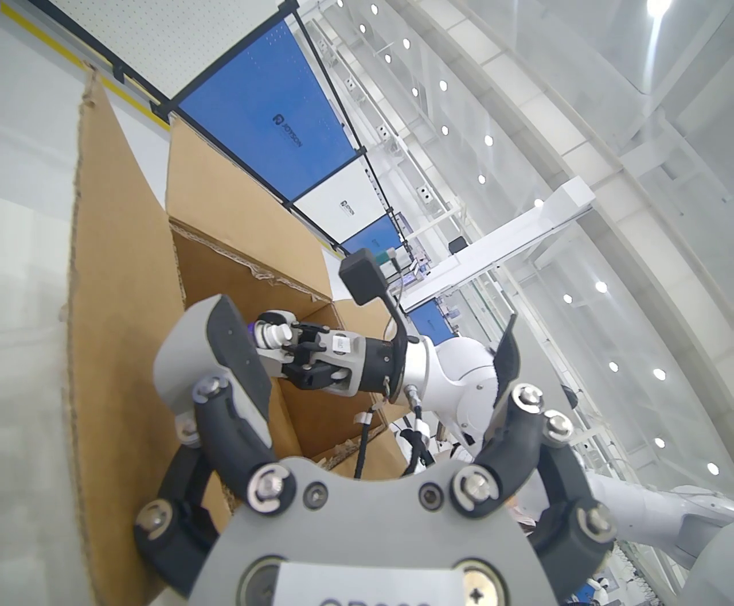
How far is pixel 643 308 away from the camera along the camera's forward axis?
14.972 feet

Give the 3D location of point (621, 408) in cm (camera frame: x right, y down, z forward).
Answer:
(553.0, 235.1, 578.0)

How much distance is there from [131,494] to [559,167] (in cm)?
629.0

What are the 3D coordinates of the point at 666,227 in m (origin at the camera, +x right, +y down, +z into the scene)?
(4.682, -1.215, 4.016)

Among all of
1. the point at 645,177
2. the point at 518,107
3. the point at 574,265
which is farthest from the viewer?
the point at 574,265

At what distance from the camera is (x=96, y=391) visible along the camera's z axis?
8.5 cm

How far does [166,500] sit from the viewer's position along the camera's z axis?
0.225 ft

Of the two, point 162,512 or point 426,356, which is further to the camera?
point 426,356

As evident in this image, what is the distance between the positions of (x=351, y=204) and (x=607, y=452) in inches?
301.09

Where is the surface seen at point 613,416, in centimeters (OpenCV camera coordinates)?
(531.8, 253.5, 577.7)

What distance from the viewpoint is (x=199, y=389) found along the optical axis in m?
0.074

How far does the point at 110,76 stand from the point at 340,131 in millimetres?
1795

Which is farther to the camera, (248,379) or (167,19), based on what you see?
(167,19)

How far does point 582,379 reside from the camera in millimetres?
6042

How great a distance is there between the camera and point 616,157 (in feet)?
13.733

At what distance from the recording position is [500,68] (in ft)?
15.950

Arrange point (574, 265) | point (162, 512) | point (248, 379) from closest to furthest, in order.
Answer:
1. point (162, 512)
2. point (248, 379)
3. point (574, 265)

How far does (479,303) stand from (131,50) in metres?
7.093

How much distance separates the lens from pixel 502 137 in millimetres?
5388

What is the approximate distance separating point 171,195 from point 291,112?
8.755 feet

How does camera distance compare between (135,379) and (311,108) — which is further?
(311,108)

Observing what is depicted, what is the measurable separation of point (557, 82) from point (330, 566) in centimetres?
654.6

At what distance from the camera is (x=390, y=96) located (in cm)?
681.3
